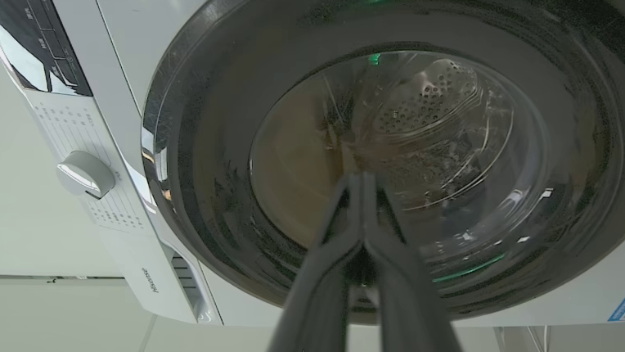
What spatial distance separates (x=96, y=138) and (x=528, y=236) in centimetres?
49.3

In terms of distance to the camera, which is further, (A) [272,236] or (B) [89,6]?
(A) [272,236]

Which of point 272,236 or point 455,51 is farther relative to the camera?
point 272,236

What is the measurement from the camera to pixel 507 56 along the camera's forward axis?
29.6 centimetres

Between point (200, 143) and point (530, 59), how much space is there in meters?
0.289

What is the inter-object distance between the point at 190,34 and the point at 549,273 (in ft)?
1.486

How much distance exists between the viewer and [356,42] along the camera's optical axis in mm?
304

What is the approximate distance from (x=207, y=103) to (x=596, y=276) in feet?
1.723

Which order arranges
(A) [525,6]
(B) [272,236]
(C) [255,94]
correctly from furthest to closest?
(B) [272,236], (C) [255,94], (A) [525,6]

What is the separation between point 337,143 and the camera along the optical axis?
0.442 metres

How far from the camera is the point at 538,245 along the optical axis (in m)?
0.435

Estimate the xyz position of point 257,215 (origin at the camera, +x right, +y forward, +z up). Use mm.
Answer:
(-60, 456, -43)

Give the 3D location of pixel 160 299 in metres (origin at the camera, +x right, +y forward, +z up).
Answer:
(-0.227, 0.643, -0.185)

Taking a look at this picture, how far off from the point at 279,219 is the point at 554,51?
0.325 m

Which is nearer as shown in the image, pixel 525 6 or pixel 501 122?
pixel 525 6

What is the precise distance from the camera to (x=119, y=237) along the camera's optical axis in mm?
566

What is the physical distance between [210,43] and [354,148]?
0.194 metres

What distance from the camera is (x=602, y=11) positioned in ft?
0.872

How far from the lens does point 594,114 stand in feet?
1.025

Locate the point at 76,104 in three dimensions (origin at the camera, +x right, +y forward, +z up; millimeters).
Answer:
(-246, 446, 76)

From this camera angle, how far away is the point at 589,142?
0.334 metres

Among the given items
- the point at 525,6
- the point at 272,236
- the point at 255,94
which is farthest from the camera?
the point at 272,236

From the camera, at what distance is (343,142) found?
1.451ft
